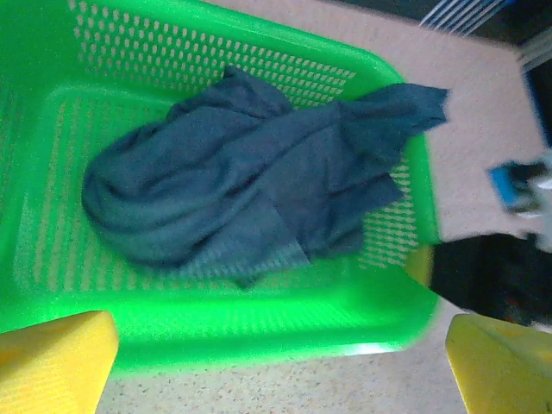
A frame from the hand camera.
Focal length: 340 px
* **L/R offset to the cloth near x=238, y=187:** 3.6 centimeters to the left.
* **depth of the cloth near x=238, y=187:** 28.4 centimeters.
